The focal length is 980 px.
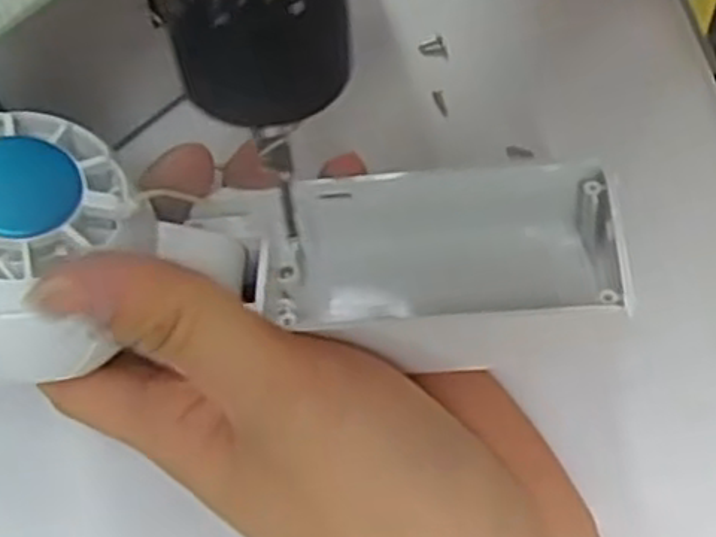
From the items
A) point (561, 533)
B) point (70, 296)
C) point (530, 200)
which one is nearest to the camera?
point (70, 296)

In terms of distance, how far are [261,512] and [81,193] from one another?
0.08 m

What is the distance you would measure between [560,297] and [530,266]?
0.01 metres

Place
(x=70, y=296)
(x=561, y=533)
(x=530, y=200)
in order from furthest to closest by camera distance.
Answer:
(x=530, y=200) > (x=561, y=533) > (x=70, y=296)

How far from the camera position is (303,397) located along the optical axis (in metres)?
0.20

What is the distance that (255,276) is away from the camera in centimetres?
24.1

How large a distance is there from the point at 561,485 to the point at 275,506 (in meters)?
0.07

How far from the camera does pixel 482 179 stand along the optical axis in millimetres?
236

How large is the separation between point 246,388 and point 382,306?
57 millimetres

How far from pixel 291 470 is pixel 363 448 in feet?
0.05

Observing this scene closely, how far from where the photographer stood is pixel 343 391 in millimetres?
198

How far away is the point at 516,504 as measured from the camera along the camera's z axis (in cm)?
20.9

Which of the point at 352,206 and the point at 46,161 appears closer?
the point at 46,161

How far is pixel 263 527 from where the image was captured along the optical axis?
0.21m

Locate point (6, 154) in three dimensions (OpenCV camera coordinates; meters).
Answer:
(-0.078, -0.025, 0.215)

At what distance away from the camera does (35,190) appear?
8.32 inches

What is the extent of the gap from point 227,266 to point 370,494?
0.07m

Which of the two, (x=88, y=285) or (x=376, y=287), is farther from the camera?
(x=376, y=287)

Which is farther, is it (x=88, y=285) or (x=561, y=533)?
(x=561, y=533)

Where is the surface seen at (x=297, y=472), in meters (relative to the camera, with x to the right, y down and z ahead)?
(-0.012, 0.041, 0.198)

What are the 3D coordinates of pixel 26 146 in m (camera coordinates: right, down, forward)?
(-0.074, -0.027, 0.217)

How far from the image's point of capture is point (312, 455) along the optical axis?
0.20 metres

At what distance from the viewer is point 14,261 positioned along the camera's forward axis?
0.21 m
